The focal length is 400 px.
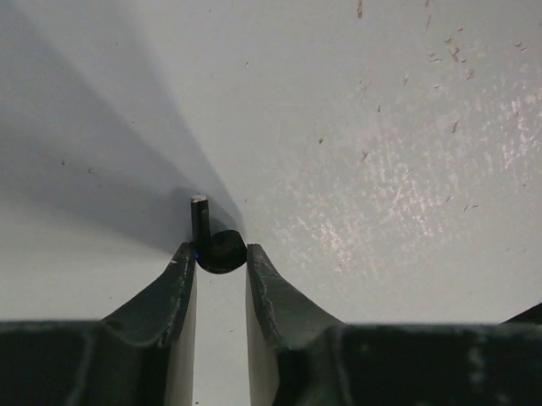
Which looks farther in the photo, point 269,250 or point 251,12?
point 269,250

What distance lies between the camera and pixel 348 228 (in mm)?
168

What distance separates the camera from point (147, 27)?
0.10 m

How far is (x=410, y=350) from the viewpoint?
0.04 m

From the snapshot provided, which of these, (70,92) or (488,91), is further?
(488,91)

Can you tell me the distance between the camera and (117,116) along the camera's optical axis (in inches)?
4.41

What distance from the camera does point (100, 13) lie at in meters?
0.10

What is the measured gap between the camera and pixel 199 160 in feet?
0.42

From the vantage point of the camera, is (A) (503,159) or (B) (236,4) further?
(A) (503,159)

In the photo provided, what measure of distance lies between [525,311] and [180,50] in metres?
0.25

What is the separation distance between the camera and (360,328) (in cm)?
3.6

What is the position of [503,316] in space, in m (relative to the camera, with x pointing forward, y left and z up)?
(0.249, -0.137, -0.068)

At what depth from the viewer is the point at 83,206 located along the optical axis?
0.410 feet

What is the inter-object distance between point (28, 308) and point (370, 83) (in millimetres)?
148

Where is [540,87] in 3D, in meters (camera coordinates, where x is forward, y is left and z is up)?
(0.154, -0.098, 0.042)

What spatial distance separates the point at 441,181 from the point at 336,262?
0.05m

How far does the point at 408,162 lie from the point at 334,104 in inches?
1.70
